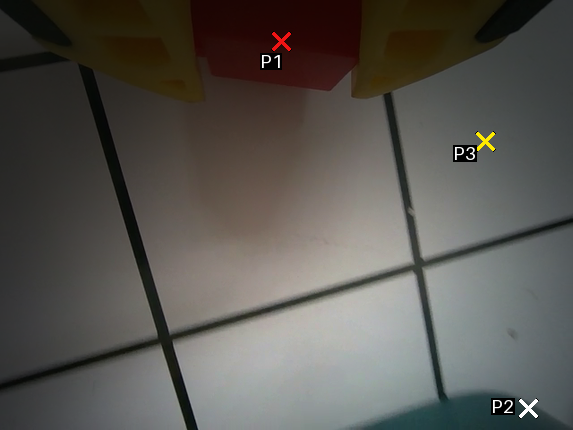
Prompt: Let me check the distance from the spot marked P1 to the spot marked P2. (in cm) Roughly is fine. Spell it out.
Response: Fifteen centimetres.

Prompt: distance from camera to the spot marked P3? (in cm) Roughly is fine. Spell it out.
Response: Fourteen centimetres.

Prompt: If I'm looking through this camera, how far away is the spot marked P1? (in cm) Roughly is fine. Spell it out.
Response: Seven centimetres.

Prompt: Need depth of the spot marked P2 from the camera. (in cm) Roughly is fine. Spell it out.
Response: Thirteen centimetres.

